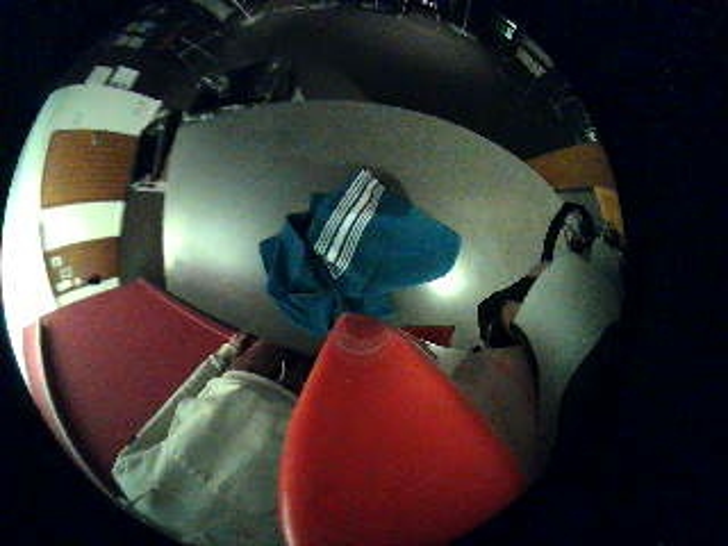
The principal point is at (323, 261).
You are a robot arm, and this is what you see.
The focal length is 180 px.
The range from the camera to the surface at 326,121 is 0.31 m.
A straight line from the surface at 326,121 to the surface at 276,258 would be 0.31 m long.
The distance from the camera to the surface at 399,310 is 0.35 m.
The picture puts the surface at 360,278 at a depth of 0.33 m.
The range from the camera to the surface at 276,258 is 0.36 m.
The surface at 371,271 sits 0.33 m from the camera.
